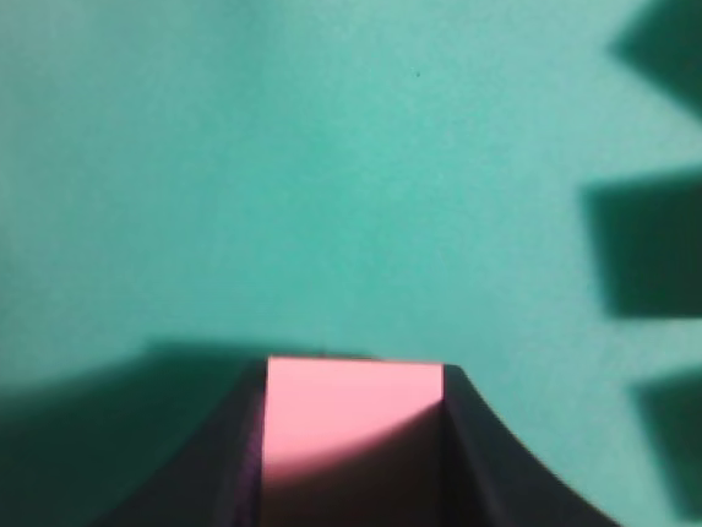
### Can you measure the pink cube near (x=352, y=444) to the point at (x=38, y=222)? No need to be exact. Answer in a sentence.
The estimated distance from the point at (x=38, y=222) to the pink cube near (x=352, y=444) is 12 centimetres.

### Estimate depth: the pink cube near (x=352, y=444). No need to be exact. Answer in a sentence.
The pink cube near (x=352, y=444) has a depth from the camera of 10 centimetres.

### What's the camera's distance to the point at (x=643, y=255)? No need to be exact. Answer in a sentence.
From where the picture was taken, the point at (x=643, y=255) is about 14 centimetres away.

### Give me the depth of the point at (x=614, y=212). No need to be exact. Answer in a sentence.
From the look of it, the point at (x=614, y=212) is 14 centimetres from the camera.

